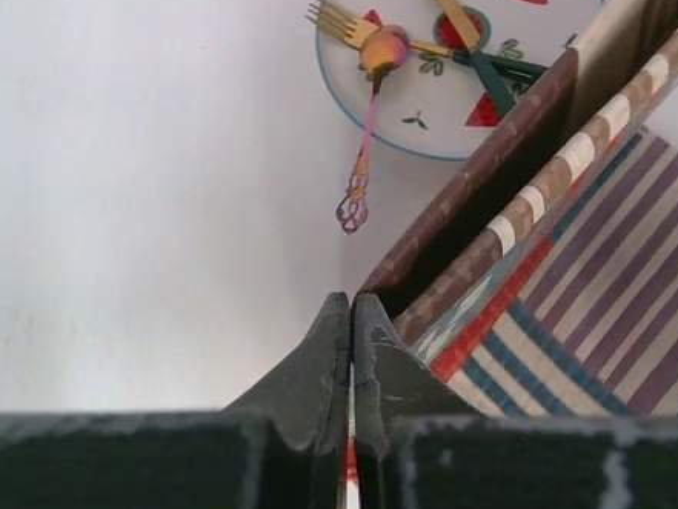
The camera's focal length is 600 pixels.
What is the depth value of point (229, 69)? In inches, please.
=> ~17.9 inches.
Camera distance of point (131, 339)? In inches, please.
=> ~16.4 inches.
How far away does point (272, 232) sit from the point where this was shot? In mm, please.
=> ~421 millimeters.
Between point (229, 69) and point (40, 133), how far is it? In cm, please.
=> ~15.4 centimeters.
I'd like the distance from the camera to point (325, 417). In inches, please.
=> ~3.1 inches.
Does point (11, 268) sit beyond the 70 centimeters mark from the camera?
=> No.
